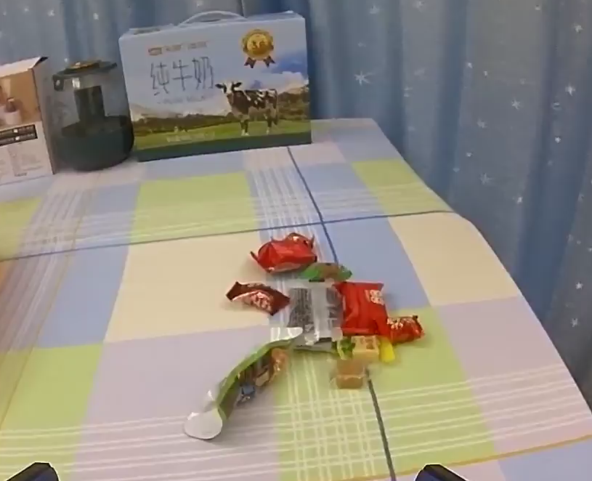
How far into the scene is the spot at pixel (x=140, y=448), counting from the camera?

347 millimeters.

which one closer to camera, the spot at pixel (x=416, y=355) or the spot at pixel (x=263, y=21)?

The spot at pixel (x=416, y=355).

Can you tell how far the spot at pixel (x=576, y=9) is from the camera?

862 millimeters.

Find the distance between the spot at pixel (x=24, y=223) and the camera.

663 millimeters.

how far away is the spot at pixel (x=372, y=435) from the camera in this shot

356 millimeters.

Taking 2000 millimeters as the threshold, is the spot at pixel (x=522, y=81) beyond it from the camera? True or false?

False.

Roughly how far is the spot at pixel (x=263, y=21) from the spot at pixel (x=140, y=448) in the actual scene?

626 millimeters.

